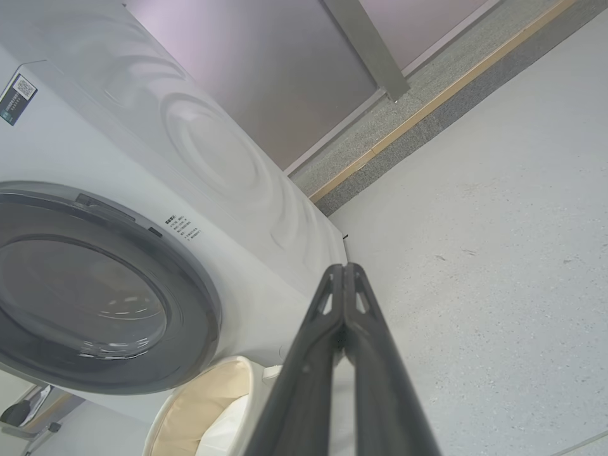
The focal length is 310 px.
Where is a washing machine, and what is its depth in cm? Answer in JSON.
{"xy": [140, 249], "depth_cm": 44.8}
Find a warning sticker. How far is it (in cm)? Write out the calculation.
Position in the image: (177, 222)
Opposite edges: (171, 216), (194, 237)
Size in pixels = √((194 - 171)² + (237 - 216)²) = 31 px
True size ≈ 4.5 cm
Depth = focal length · true size / size in pixels = 310 · 4.5 / 31 = 45.0 cm
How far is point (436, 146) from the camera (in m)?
1.076
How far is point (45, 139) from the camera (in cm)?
39.4
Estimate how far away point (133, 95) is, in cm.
49.9
